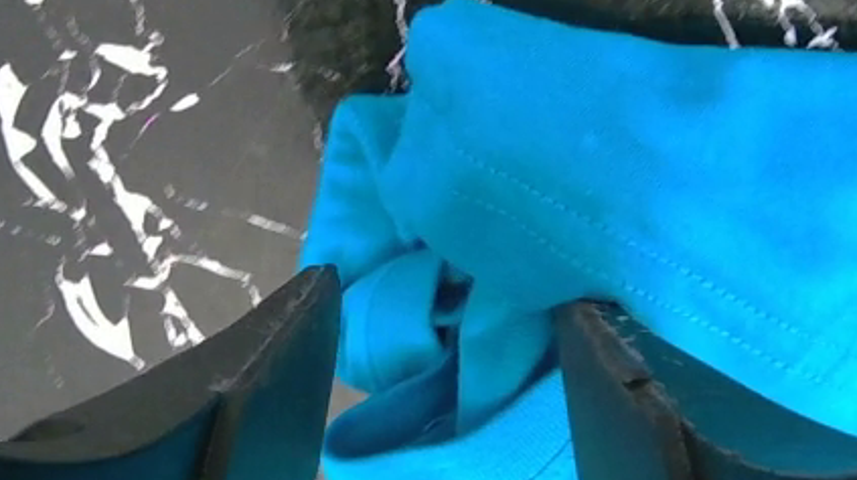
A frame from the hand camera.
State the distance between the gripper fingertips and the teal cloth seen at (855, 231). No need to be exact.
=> My estimate: 8 cm.
